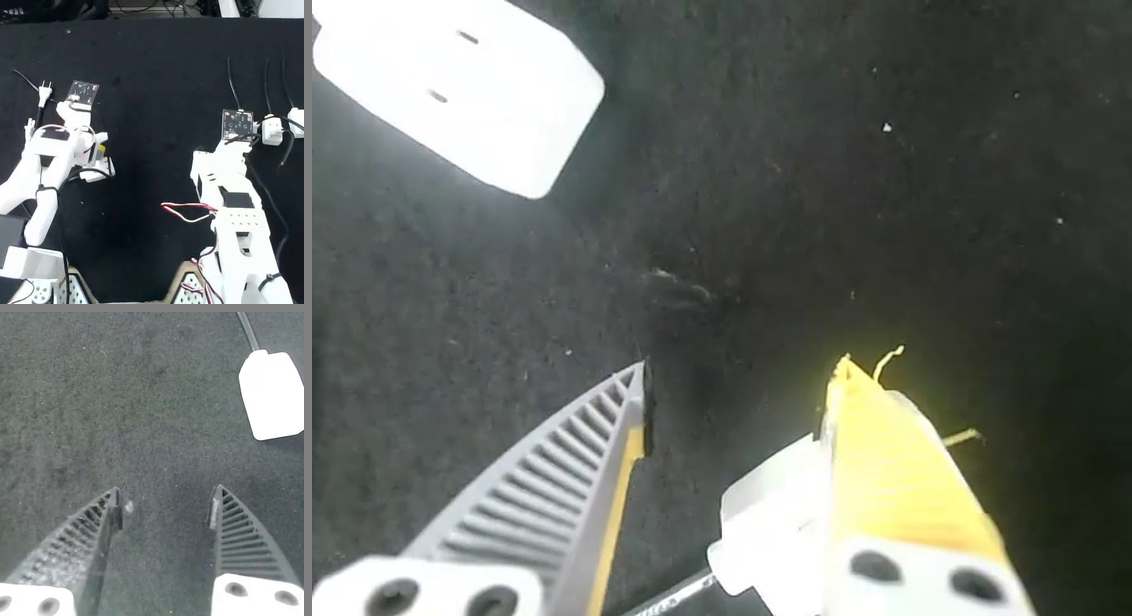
more remote of pixel x=999, y=479 and the white socket seen at x=459, y=83: pixel x=999, y=479
pixel x=1024, y=377 distance from viewpoint (centimetres): 13.6
pixel x=482, y=112 depth estimate (centimetres): 11.2
Distance (the white socket seen at x=459, y=83, pixel x=1113, y=522) (centimetres): 17.4
camera-to-pixel x=445, y=568 distance (centimetres): 7.2
distance pixel x=1024, y=377 to pixel x=769, y=376 (centimetres): 5.9
pixel x=769, y=376 camera distance (centimetres): 13.7
estimated depth of pixel x=558, y=250 (centimetres): 13.4
